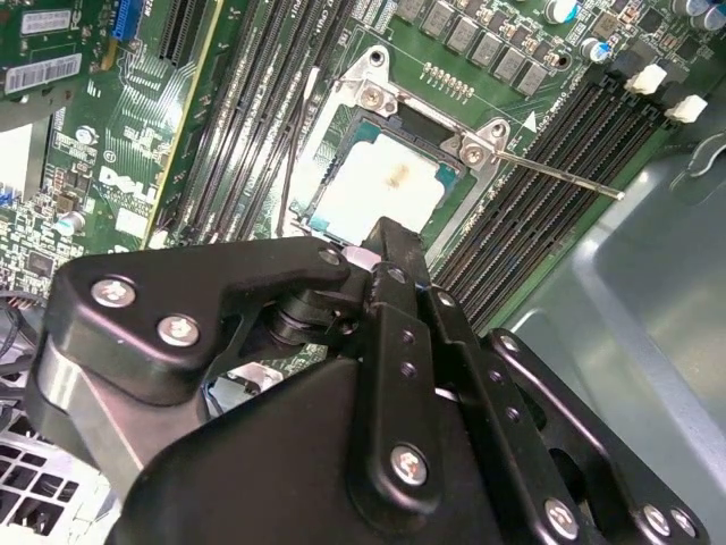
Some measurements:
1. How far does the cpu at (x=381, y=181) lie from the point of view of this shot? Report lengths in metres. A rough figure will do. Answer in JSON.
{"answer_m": 0.19}
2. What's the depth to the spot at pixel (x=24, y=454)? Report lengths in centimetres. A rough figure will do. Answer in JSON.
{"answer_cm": 24}
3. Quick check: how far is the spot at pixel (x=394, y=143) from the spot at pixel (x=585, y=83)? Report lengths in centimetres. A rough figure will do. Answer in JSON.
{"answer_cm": 8}
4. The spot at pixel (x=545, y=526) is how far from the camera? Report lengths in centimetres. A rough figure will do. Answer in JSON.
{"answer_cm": 6}
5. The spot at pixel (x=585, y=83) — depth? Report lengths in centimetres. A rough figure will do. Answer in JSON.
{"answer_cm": 17}
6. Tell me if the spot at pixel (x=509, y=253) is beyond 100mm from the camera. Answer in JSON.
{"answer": true}
